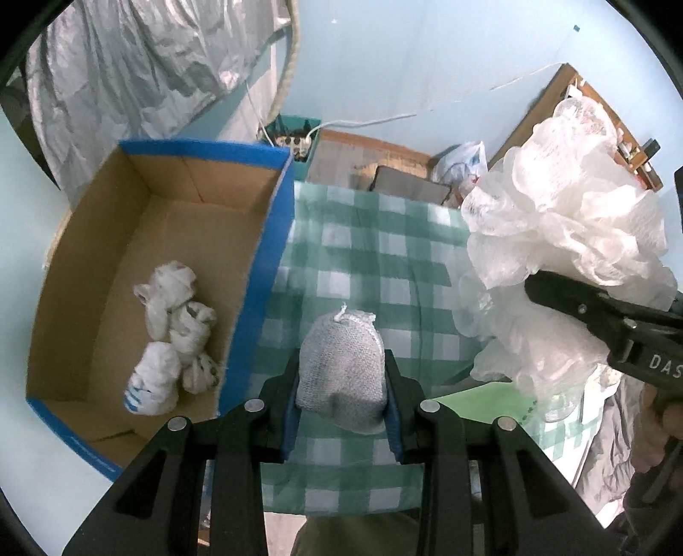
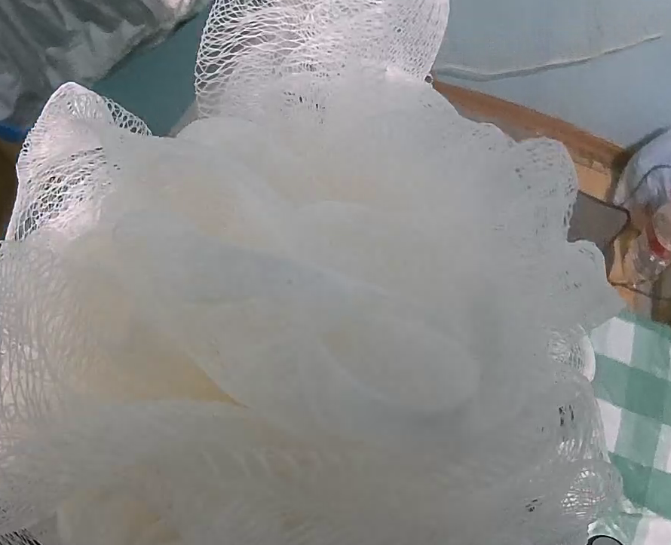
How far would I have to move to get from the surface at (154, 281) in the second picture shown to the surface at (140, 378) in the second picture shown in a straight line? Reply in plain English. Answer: Around 1.3 cm.
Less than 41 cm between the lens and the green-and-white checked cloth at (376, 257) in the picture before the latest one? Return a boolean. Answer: true
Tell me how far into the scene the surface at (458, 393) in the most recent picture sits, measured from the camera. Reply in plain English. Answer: 5.6 cm or so.
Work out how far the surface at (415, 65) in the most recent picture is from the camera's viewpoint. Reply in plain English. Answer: Its depth is about 8.8 cm.
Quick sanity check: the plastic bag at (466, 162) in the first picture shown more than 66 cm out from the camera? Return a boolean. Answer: true
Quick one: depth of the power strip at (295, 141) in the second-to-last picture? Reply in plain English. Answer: Close to 110.3 cm.
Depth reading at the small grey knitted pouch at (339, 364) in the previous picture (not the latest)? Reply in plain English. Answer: The camera is 9.1 cm from the small grey knitted pouch at (339, 364) in the previous picture (not the latest).
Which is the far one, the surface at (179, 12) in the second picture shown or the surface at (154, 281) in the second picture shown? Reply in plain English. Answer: It would be the surface at (179, 12) in the second picture shown.
